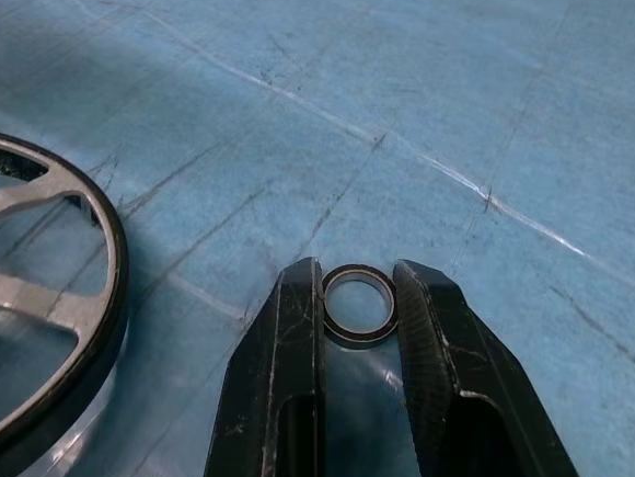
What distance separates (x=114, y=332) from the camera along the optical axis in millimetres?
84

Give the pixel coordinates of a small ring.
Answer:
[358,307]

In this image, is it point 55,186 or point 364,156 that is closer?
point 55,186

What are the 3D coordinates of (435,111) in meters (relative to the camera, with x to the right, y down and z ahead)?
(0.040, -0.043, 0.147)

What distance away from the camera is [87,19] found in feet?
0.546

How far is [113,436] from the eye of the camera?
84 mm

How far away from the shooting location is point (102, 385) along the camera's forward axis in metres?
0.089

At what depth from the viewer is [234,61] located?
156 millimetres

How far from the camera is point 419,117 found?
14.5 centimetres

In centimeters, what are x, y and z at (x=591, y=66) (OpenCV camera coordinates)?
(10.7, -6.7, 16.8)

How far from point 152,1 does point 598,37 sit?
0.187m

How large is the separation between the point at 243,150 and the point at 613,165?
11.7cm

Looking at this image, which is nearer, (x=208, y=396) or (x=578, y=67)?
(x=208, y=396)

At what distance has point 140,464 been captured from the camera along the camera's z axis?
8.2 centimetres

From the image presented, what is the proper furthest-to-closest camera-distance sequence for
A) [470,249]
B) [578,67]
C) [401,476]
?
[578,67], [470,249], [401,476]

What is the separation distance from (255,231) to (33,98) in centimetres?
9.4

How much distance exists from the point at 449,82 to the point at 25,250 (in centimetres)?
14.5

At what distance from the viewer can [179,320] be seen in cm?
9.9
